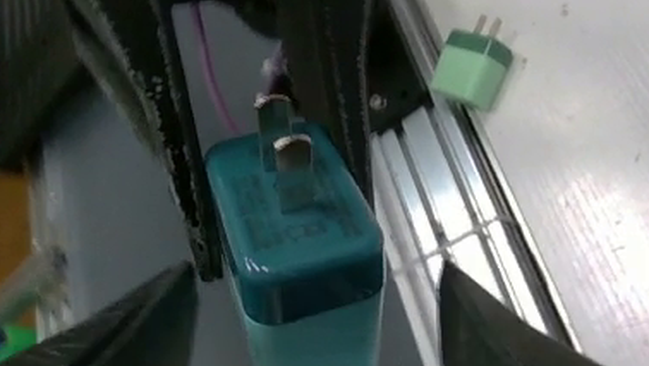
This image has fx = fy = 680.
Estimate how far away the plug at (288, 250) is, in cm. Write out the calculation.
True size ≈ 2.7 cm
Edge pixels: (229, 264), (380, 230)
Size in the image = √((380 - 229)² + (264 - 230)²) = 155 px
Depth = focal length · true size / size in the image = 680 · 2.7 / 155 = 11.8 cm
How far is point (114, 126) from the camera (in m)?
0.793
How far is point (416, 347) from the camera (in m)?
0.456
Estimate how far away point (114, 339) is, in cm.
9.9
